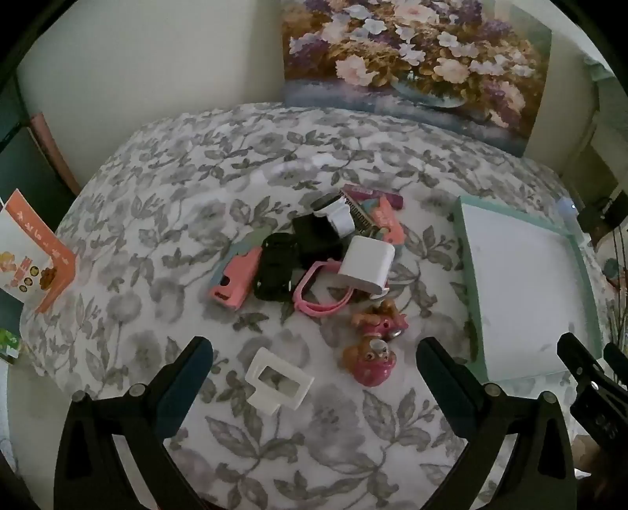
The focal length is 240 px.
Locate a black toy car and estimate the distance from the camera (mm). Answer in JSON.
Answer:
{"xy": [276, 267], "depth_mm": 230}

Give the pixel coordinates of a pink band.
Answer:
(317, 288)

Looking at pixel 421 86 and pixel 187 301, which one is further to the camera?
pixel 421 86

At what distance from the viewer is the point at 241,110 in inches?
18.36

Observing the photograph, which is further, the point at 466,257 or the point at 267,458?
the point at 466,257

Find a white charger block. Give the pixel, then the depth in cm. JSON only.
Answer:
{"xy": [366, 264], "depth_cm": 20.7}

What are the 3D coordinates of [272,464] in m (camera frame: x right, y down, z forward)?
(-0.036, 0.174, 0.163)

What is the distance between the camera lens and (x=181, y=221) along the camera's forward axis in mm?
297

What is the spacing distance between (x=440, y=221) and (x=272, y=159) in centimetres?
26.6

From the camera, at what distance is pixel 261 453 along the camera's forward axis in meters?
0.17

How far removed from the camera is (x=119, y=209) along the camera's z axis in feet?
1.07

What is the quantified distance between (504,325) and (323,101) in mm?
528

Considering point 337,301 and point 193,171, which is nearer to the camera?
point 337,301

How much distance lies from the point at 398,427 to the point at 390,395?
0.108 ft

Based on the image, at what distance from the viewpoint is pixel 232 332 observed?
0.23 metres

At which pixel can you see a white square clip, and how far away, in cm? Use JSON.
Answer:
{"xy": [280, 381], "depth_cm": 20.2}

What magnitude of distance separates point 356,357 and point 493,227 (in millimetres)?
276

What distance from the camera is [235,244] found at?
0.840 ft

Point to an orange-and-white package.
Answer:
(34, 258)

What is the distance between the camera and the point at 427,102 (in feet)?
1.25

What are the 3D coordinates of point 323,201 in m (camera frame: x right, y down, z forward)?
(0.010, -0.069, 0.238)

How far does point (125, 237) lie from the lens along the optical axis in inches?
11.52

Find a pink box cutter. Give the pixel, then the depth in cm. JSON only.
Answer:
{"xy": [233, 284], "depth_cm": 22.7}
